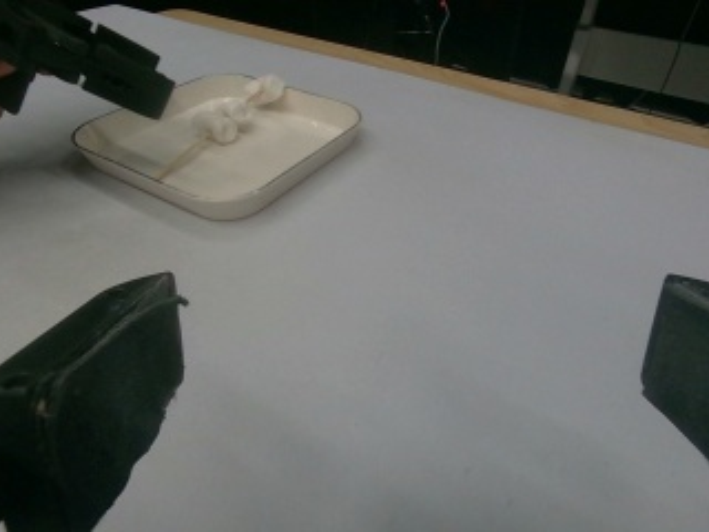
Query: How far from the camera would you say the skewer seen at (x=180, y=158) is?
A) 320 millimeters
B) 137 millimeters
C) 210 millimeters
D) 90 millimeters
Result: A)
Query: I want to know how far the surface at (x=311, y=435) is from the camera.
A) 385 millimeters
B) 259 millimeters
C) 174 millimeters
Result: C)
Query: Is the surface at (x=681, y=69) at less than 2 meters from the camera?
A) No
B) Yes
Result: B)
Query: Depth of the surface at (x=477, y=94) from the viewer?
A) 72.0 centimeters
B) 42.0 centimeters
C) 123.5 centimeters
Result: B)
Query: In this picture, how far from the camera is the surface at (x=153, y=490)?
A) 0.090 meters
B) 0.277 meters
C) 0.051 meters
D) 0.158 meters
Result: D)
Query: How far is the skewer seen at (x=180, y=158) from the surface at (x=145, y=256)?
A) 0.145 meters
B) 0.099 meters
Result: B)
